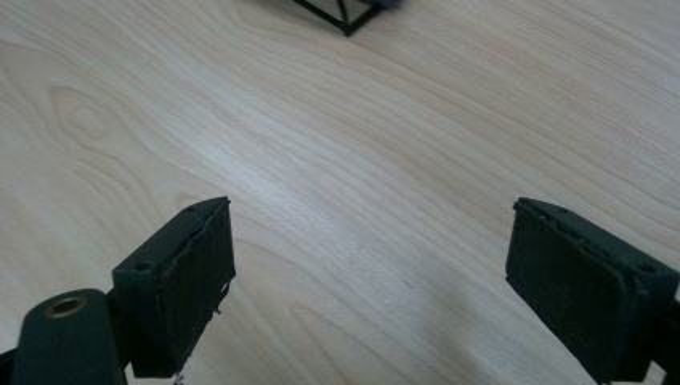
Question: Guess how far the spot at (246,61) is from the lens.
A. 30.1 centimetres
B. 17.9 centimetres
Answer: B.

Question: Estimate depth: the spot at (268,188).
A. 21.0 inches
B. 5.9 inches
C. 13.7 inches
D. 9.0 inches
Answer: B.

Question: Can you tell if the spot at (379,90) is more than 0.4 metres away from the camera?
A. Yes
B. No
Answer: B.

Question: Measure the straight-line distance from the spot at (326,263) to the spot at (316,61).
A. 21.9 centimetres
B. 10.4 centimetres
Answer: B.

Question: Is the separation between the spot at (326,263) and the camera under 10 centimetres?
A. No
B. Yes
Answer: A.

